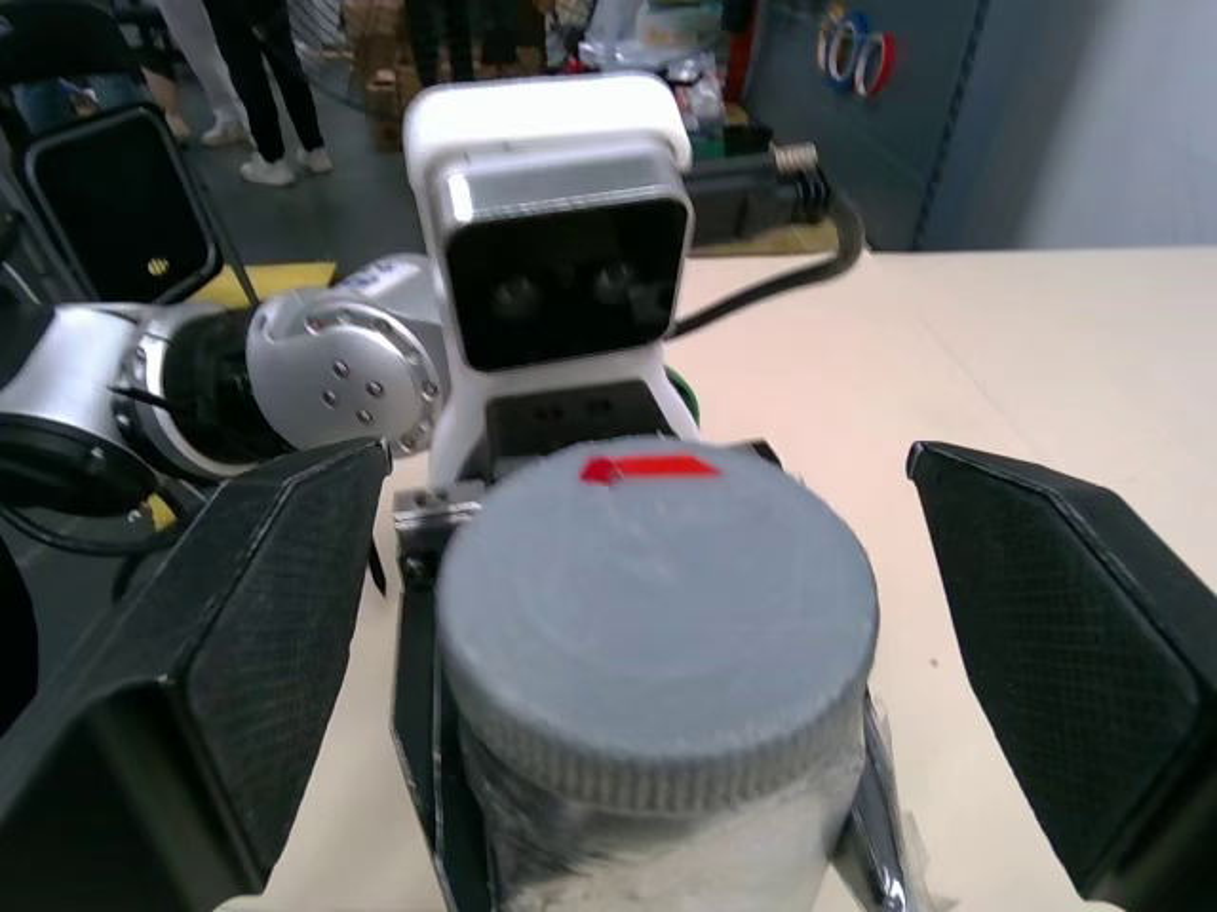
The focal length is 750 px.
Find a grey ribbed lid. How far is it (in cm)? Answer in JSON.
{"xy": [656, 641], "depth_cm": 6.7}
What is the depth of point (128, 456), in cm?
25.7
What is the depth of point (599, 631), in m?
0.07
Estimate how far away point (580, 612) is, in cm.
7.0
